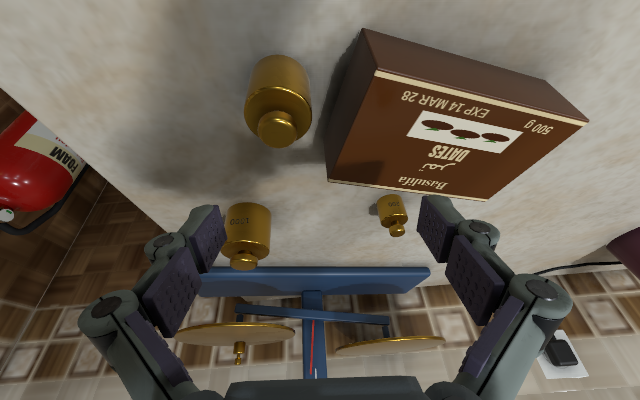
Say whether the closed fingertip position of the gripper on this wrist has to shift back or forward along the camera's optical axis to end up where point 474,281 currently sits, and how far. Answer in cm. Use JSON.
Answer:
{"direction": "back", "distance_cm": 4.8}

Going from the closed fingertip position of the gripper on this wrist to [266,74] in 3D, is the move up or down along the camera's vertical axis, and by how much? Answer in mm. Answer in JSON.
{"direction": "up", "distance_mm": 83}

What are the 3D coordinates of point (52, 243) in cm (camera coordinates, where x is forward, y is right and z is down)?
(69.6, -73.1, 11.9)

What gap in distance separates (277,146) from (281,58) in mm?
58

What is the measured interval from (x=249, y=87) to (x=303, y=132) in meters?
0.042

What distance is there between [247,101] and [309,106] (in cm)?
3.6

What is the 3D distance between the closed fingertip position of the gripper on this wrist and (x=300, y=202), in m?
0.161

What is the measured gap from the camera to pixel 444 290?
1.947ft

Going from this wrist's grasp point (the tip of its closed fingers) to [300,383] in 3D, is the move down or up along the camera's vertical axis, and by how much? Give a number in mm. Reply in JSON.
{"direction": "down", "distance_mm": 27}

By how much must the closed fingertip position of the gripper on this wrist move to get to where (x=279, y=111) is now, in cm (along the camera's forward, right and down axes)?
(0.5, -2.3, -5.9)

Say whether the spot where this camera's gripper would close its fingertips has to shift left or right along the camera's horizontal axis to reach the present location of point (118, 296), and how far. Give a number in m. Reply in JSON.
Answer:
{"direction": "left", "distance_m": 0.065}

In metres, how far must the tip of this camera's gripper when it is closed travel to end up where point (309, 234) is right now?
0.227

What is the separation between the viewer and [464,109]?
0.491 feet

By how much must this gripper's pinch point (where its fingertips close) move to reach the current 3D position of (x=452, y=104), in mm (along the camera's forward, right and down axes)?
(7, 76, -64)

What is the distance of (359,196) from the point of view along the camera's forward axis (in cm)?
29.7

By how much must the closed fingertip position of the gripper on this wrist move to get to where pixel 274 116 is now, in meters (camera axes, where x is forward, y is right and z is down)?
(0.001, -0.026, -0.055)

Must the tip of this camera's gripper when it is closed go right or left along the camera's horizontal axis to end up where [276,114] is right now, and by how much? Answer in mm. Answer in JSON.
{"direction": "left", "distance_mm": 25}

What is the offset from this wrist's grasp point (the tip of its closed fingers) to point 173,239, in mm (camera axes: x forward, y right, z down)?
(-33, -62, 8)

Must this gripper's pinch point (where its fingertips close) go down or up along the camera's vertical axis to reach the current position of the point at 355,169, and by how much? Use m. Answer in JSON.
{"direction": "up", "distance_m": 0.031}

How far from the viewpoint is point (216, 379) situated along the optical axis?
20.66 inches
